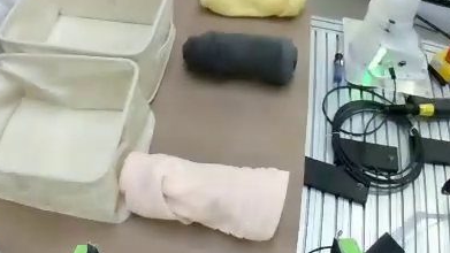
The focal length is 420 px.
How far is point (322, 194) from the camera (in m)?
0.821
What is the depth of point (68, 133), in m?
0.704
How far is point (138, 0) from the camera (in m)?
0.794
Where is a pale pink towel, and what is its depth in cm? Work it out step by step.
Location: (235, 200)
Edge pixels: (120, 186), (282, 206)
Size in the image = sqrt((282 - 120)^2 + (206 - 186)^2) = 163 px
True size: about 23.6 cm
Distance = focal length * true size / size in the image = 420 * 23.6 / 163 = 60.8 cm
